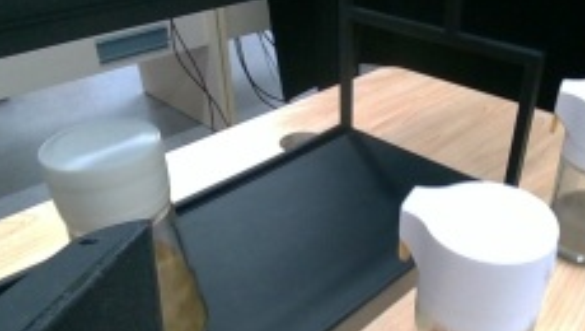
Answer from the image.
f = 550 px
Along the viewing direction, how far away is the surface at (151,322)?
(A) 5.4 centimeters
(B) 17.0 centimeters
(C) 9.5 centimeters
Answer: (C) 9.5 centimeters
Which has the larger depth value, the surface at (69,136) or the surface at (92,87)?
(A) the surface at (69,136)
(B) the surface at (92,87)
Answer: (B) the surface at (92,87)
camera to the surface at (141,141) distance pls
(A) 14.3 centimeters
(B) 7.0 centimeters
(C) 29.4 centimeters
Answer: (C) 29.4 centimeters
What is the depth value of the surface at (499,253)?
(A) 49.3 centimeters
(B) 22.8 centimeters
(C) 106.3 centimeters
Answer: (B) 22.8 centimeters
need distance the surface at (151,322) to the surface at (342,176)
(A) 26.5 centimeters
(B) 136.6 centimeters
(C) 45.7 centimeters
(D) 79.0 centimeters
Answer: (C) 45.7 centimeters
